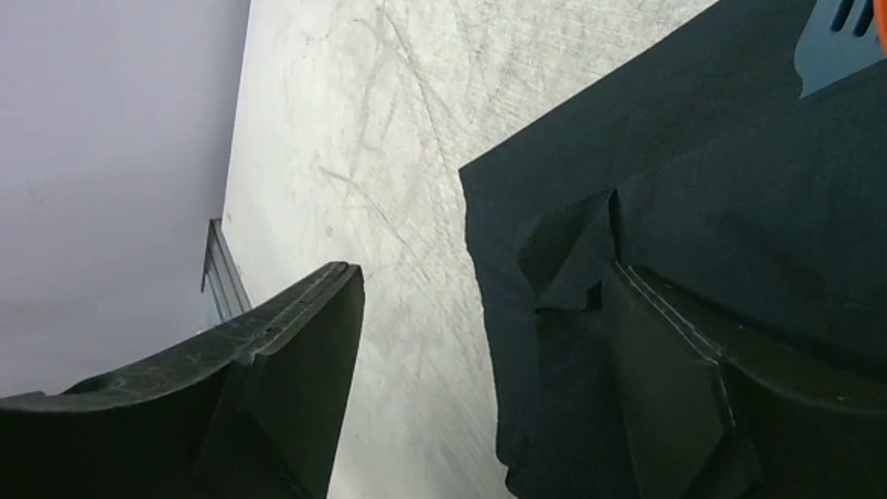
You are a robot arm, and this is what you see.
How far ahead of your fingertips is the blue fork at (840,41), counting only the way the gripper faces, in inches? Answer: 0.5 in
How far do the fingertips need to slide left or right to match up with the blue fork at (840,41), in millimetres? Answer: Right by 71 mm
